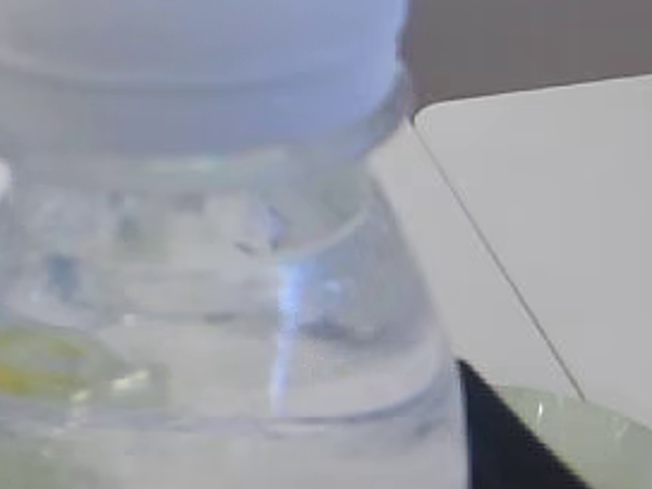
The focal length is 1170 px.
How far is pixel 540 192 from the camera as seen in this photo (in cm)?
78.2

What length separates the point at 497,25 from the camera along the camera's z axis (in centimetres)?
140.8

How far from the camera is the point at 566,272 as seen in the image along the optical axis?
28.30 inches

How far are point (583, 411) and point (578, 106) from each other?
365 mm

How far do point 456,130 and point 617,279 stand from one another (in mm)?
179

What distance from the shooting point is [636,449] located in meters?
0.546

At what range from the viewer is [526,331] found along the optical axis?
67.5cm

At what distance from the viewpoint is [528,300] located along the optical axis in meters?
0.699

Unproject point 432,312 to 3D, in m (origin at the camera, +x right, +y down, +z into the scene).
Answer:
(0.058, 0.037, 0.667)

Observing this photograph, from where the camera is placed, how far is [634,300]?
2.298ft

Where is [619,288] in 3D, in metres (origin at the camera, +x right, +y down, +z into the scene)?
(0.168, 0.024, 0.708)

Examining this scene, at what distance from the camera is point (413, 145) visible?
0.827 m

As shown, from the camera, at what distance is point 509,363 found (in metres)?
0.656

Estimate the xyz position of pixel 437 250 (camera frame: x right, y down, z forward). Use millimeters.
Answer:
(67, 3, 732)
